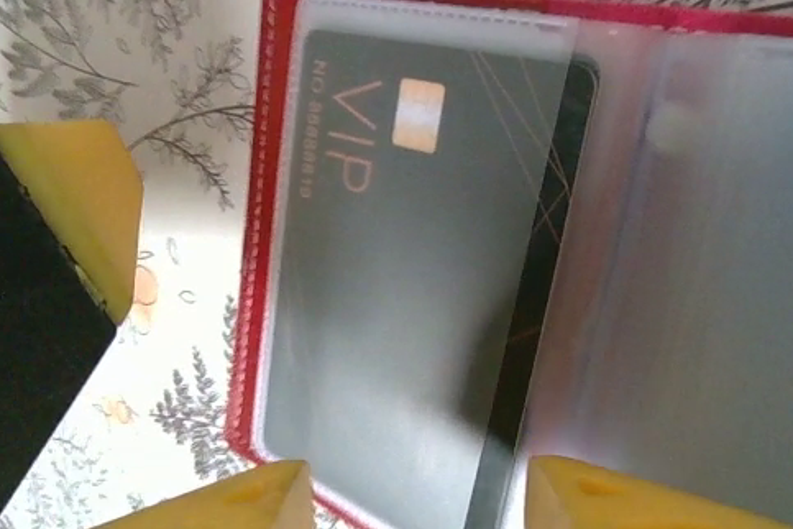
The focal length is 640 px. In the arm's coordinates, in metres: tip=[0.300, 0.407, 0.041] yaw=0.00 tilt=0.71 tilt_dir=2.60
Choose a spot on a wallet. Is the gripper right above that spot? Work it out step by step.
Wallet: pixel (621, 235)
Spot straight below the gripper: (479, 447)
Offset right in the image: about 0.022 m
Offset up in the image: about 0.036 m
Image right, in the arm's axes = (cos(yaw), sin(yaw)) = (cos(0.00), sin(0.00)) = (1.000, 0.000)
Image up, in the arm's axes = (-sin(yaw), cos(yaw)) = (0.000, 1.000)
Move = offset right * image right + offset up * image up = 0.022 * (1.000, 0.000) + 0.036 * (0.000, 1.000) = (0.022, 0.036) m
New position = tip + move = (0.300, 0.407) + (0.022, 0.036) = (0.322, 0.443) m
Distance to move = sqrt(0.022^2 + 0.036^2) = 0.042 m
Lined up (within 0.02 m)? 0.042 >= 0.02, so no
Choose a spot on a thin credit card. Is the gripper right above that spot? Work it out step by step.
Thin credit card: pixel (434, 153)
Spot straight below the gripper: (479, 447)
Offset right in the image: about -0.006 m
Offset up in the image: about 0.048 m
Image right, in the arm's axes = (cos(yaw), sin(yaw)) = (cos(0.00), sin(0.00)) = (1.000, 0.000)
Image up, in the arm's axes = (-sin(yaw), cos(yaw)) = (0.000, 1.000)
Move = offset right * image right + offset up * image up = -0.006 * (1.000, 0.000) + 0.048 * (0.000, 1.000) = (-0.006, 0.048) m
New position = tip + move = (0.300, 0.407) + (-0.006, 0.048) = (0.294, 0.455) m
Distance to move = sqrt((-0.006)^2 + 0.048^2) = 0.048 m
Lined up (within 0.02 m)? 0.048 >= 0.02, so no
